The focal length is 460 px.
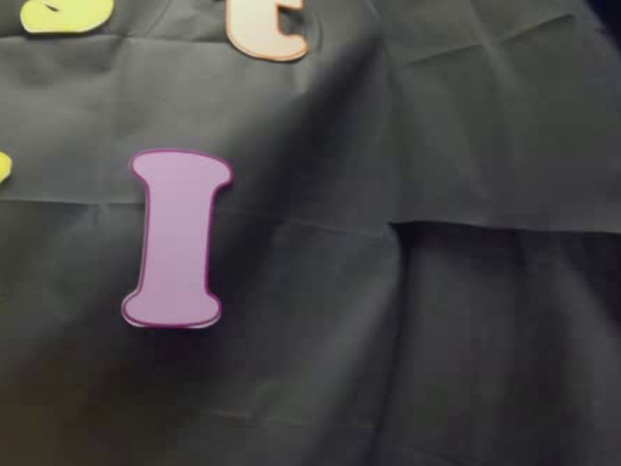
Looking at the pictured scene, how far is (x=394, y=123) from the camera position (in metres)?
0.98

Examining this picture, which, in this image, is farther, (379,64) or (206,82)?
(379,64)

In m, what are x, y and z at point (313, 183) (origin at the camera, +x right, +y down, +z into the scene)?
(0.009, -0.103, 0.859)

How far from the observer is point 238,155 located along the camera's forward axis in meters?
0.78

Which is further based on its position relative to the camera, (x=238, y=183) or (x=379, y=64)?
(x=379, y=64)

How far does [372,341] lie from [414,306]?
0.395ft

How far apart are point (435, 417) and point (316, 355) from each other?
0.866ft

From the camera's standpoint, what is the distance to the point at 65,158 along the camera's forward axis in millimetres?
675

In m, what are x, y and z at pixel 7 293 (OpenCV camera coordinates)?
(-0.467, 0.086, 0.608)

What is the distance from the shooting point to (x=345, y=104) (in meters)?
0.93

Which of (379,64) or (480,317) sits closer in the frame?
(480,317)

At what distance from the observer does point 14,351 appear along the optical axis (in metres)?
0.59

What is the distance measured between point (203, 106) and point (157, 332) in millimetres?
450

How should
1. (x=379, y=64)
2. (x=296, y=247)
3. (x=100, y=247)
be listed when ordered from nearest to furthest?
(x=100, y=247)
(x=296, y=247)
(x=379, y=64)

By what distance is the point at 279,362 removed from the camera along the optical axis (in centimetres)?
77.7

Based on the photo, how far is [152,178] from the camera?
0.71 m

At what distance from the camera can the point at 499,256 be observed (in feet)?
2.56

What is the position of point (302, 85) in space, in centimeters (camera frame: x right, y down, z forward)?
(0.7, -32.1, 85.4)

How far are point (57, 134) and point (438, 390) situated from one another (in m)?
0.83

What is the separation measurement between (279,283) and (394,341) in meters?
0.28

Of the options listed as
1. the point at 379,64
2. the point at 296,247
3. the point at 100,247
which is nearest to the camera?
the point at 100,247

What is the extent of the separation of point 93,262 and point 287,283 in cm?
33.0

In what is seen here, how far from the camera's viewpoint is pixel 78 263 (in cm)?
65.1
